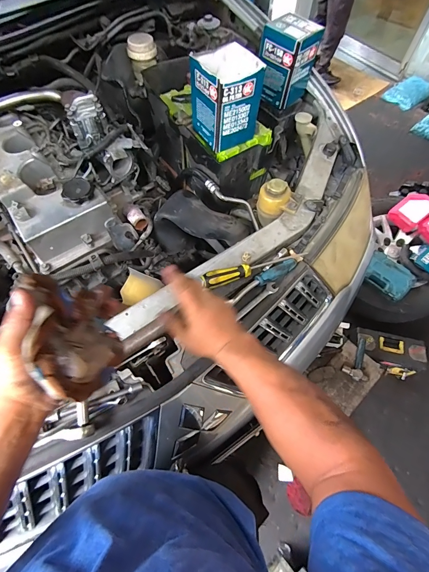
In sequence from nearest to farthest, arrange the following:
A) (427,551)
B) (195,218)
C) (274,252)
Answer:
(427,551)
(274,252)
(195,218)

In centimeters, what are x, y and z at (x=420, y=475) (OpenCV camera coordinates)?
(97.0, 89.5, 138.9)

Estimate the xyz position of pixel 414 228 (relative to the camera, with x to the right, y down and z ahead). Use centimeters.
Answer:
(110.9, -32.0, 163.2)

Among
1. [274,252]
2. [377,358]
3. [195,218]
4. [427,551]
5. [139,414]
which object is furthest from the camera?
[377,358]

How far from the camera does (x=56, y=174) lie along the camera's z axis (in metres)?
0.697

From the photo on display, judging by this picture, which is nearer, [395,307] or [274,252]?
[274,252]

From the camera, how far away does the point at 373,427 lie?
4.917 feet

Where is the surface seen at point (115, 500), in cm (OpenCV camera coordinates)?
(-11.1, 23.9, 32.9)

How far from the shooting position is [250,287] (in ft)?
1.984

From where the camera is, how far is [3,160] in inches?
24.78

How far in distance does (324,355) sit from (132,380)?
1.070 m

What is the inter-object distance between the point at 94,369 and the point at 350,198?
27.70 inches

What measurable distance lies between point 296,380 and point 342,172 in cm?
62.4

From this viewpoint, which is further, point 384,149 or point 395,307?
point 384,149

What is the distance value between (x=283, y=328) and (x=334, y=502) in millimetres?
431

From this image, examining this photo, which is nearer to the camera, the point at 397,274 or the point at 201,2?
the point at 201,2

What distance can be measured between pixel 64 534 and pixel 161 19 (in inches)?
46.54

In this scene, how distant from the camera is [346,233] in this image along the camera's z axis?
732 millimetres

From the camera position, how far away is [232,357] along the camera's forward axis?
0.413 m

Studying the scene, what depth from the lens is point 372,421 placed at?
1.513 meters

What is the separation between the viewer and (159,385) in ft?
1.747

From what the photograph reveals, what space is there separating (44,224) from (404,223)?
5.627 feet

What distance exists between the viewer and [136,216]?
0.700m
